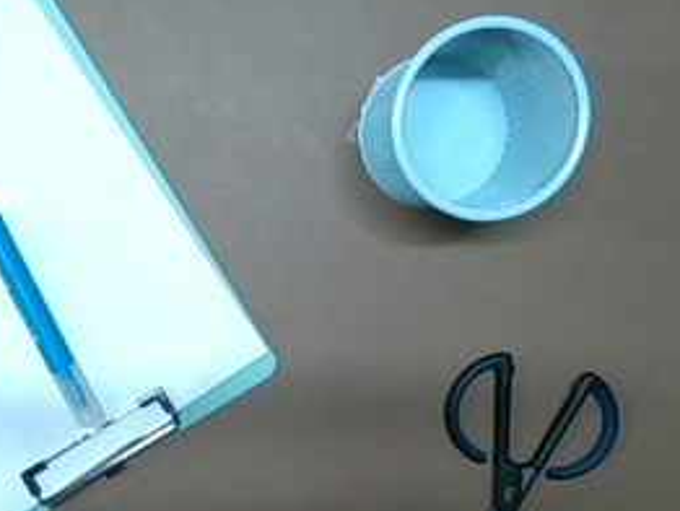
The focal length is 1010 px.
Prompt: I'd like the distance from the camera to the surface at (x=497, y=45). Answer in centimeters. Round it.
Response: 51 cm.

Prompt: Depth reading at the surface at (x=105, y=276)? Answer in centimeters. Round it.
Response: 55 cm.

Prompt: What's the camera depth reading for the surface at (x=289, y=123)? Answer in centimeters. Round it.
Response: 56 cm.

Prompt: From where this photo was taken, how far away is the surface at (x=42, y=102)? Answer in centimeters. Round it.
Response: 54 cm.

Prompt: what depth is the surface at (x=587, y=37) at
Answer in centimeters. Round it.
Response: 59 cm.

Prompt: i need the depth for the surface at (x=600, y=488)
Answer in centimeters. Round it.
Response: 60 cm.

